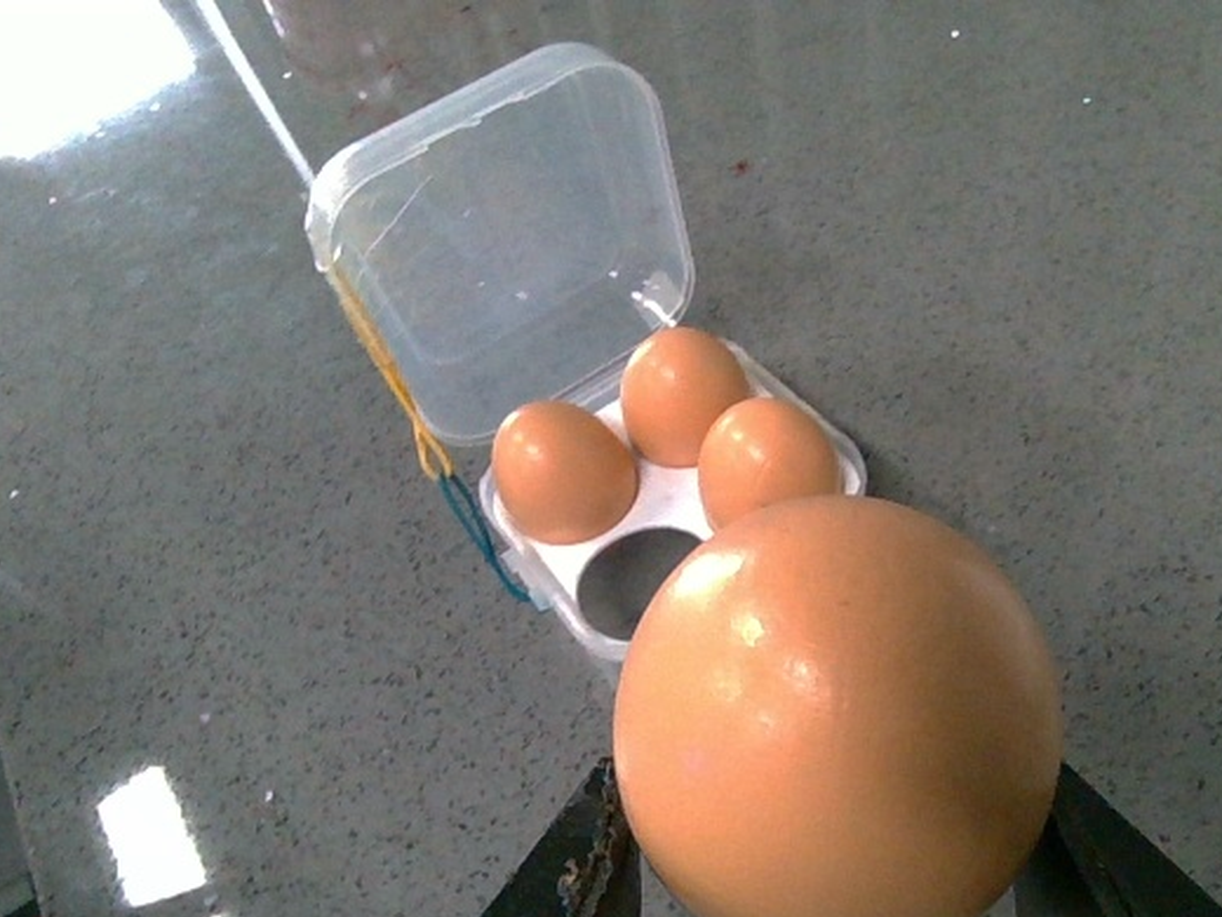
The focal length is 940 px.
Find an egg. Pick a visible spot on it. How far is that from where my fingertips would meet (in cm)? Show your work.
Where the fingertips would meet: at (801, 786), depth ≈ 10.0 cm
Egg: at (837, 723), depth ≈ 7.1 cm
Ahead = object depth - fingertip depth = 7.1 - 10.0 = -2.9 cm
Right of the fingertips ≈ 0.0 cm
Down from the fingertips ≈ -1.1 cm
Distance = √(ahead² + right² + down²) = √((-2.9)² + 0.0² + (-1.1)²) = 3.1 cm
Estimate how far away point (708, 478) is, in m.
0.27
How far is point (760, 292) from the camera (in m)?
0.39
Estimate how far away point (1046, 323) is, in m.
0.35
